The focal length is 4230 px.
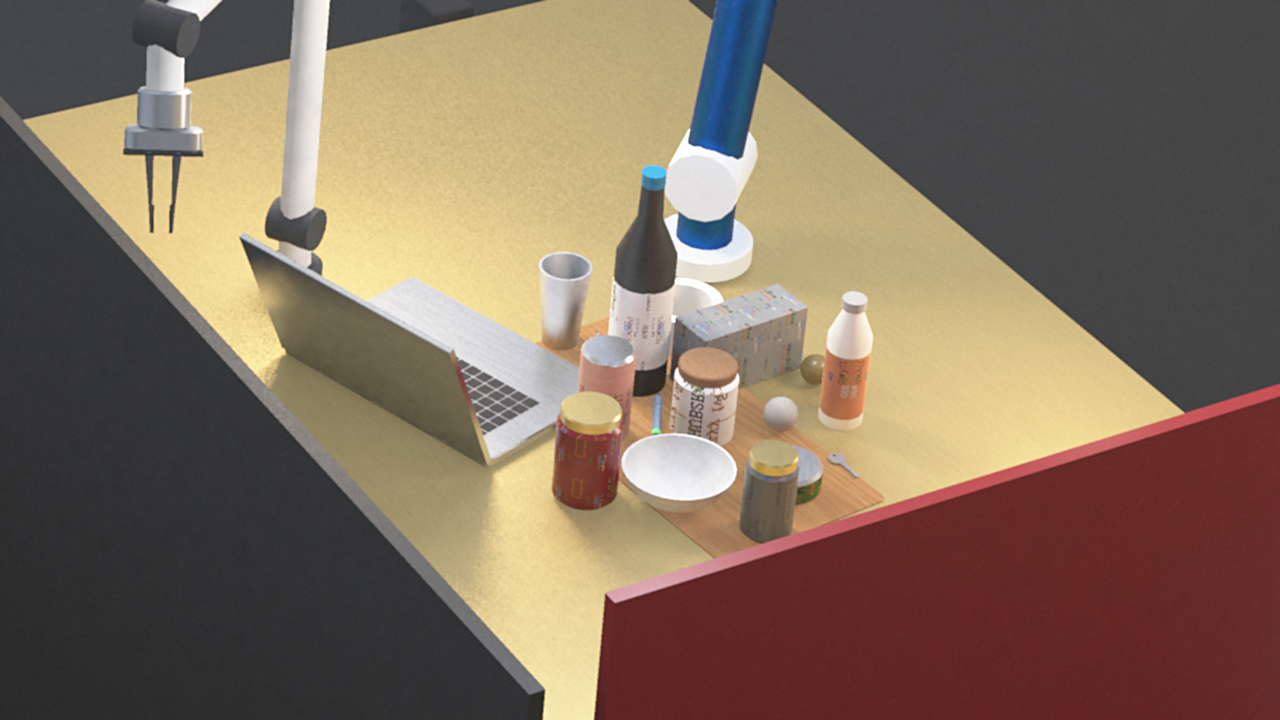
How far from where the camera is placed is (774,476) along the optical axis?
491.3 cm

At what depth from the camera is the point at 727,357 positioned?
5104mm

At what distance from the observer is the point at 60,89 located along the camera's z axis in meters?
7.519

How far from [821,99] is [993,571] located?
120.01 inches

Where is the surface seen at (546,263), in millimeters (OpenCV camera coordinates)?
(-116, -120, 5256)

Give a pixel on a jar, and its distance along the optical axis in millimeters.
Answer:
(587,451), 4945 millimeters

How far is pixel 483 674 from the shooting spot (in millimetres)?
4509

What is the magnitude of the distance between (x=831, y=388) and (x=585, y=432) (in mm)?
374

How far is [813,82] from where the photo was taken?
7.749 m

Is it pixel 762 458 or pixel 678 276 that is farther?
pixel 678 276

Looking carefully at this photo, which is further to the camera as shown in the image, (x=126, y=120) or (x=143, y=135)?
(x=126, y=120)

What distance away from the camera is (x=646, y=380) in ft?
17.041

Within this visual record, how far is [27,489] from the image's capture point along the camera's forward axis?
556.4cm

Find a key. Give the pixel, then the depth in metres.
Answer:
(841,461), 5.117 metres

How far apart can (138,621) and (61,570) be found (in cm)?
23.5

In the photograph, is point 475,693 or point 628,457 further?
point 628,457

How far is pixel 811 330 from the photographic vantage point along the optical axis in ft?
17.600

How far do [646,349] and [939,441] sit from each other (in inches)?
14.81

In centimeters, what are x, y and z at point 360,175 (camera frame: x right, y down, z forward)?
(-37.0, -24.4, 559.5)
